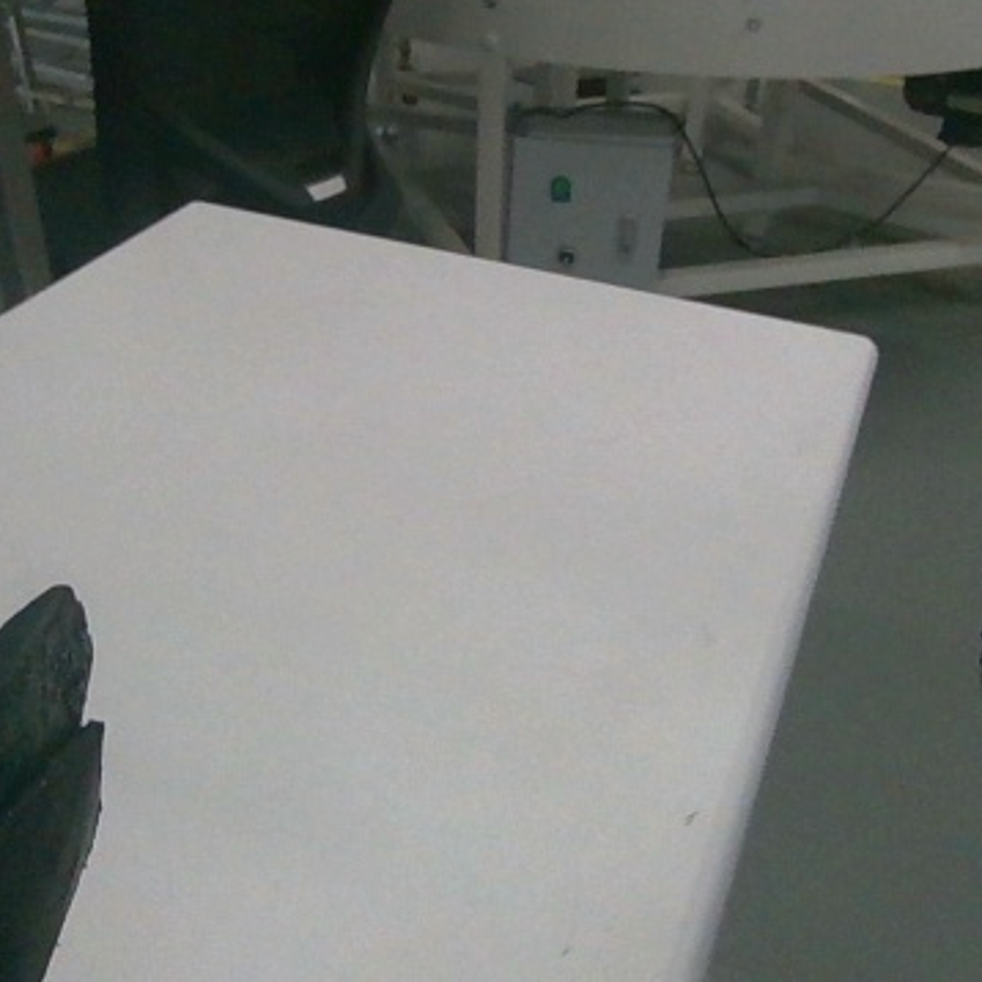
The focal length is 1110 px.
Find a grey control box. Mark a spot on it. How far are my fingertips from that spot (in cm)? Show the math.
Where the fingertips would meet: pixel (553, 603), depth ≈ 10.0 cm
Grey control box: pixel (591, 171), depth ≈ 177.8 cm
Forward = object depth - fingertip depth = 177.8 - 10.0 = 167.8 cm
Right of the fingertips ≈ 20.5 cm
Down from the fingertips ≈ -31.3 cm
Distance = √(forward² + right² + down²) = √(167.8² + 20.5² + (-31.3)²) = 171.9 cm
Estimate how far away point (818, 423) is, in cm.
58.3
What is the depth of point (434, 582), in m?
0.48
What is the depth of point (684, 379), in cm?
62.0
